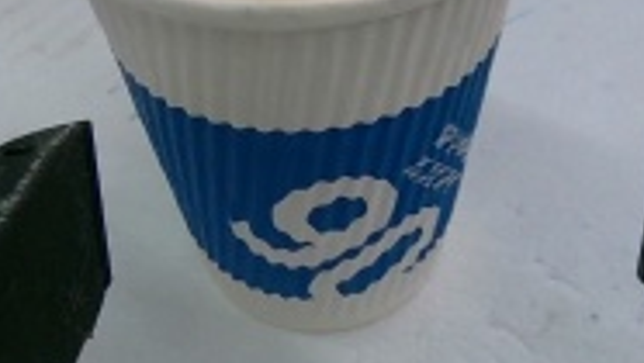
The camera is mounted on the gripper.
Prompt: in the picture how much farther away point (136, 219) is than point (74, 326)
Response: Approximately 9.1 centimeters.

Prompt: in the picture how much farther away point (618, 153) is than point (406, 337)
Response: Approximately 3.6 centimeters.

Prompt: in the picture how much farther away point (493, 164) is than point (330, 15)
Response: Approximately 10.3 centimeters.

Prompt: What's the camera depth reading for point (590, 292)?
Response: Point (590, 292) sits about 17.0 centimeters away.

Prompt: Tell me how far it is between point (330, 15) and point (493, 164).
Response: approx 11.3 centimeters

